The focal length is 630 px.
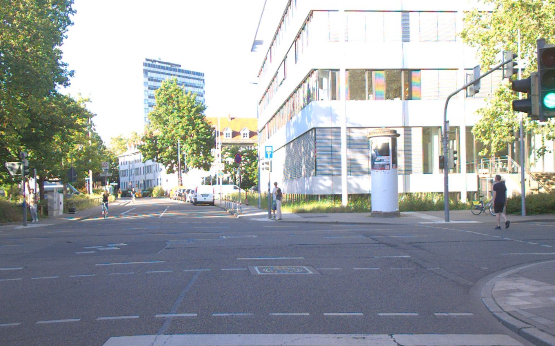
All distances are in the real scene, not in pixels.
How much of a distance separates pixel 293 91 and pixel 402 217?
77.7 ft

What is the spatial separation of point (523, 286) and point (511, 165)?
1532 inches

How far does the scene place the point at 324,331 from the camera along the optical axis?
689cm

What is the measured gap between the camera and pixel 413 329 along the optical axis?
7.11 metres

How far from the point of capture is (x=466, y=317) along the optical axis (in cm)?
770

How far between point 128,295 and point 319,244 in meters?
8.04

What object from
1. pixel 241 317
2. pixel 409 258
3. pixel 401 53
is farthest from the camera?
pixel 401 53

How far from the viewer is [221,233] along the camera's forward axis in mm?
21962

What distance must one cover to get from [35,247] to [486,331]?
14.4 meters

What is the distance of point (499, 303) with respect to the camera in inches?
334

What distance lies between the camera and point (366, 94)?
47628mm

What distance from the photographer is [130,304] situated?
859 centimetres

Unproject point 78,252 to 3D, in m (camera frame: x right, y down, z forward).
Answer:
(-5.13, 1.95, 16.26)

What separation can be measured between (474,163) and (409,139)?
4.85 metres

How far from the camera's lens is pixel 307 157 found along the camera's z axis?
45.7 metres

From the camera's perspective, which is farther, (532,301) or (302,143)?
(302,143)

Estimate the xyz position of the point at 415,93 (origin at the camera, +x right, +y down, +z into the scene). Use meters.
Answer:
(9.41, -5.17, 43.20)

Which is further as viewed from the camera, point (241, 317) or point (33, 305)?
point (33, 305)

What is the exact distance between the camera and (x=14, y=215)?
3312 centimetres

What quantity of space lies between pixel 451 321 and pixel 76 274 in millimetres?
7448

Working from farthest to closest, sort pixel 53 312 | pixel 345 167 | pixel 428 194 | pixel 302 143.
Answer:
pixel 302 143, pixel 345 167, pixel 428 194, pixel 53 312

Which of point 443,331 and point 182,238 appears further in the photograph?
point 182,238

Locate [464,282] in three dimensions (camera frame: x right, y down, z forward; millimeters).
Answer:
(3045, 1704, 10305)
